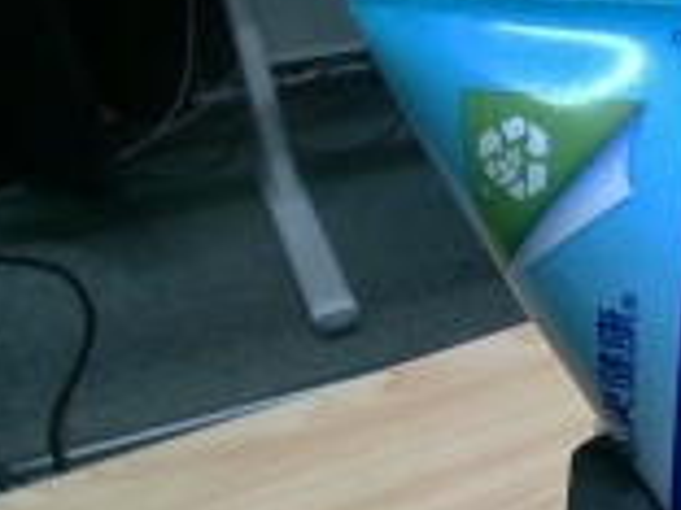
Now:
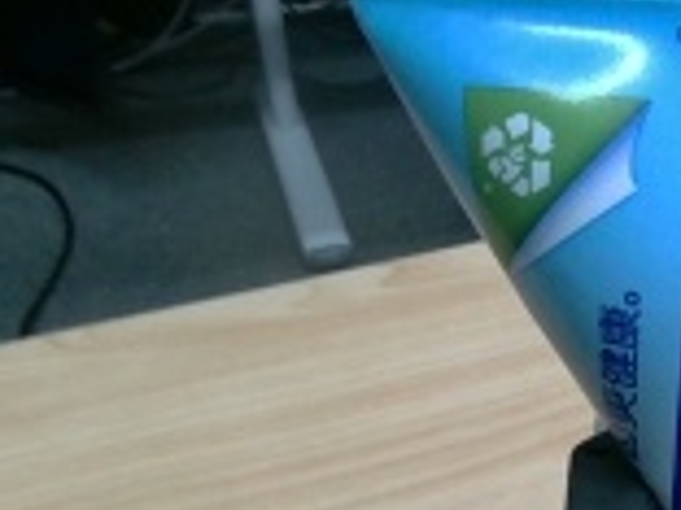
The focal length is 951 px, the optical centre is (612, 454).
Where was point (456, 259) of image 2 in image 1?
[449, 360]
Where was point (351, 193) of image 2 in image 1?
[354, 258]
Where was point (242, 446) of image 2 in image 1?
out of view
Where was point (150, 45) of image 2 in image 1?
[153, 130]
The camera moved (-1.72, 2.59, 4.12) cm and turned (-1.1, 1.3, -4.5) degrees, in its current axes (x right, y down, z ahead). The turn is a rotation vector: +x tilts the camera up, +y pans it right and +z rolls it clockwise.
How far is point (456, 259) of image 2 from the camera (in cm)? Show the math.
In image 1: (449, 360)
Lens distortion: small
Without the rotation = (449, 360) rotated by (1.1, -1.3, 4.5) degrees = (435, 328)
Disparity in y = 328 - 259 = 69 px
Pixels from centre = 328 - 454 = -126 px
Depth = (focal length * move down - pixels from centre * move ahead) / disparity = (951 * 2.59 - (-126) * 4.12) / 69 = (2463.09 - (-519.12)) / 69 = 2982.21 / 69 = 43.2 cm
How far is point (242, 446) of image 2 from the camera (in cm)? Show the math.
In image 1: out of view, so can't triangulate
Depth ~ 34.5 cm
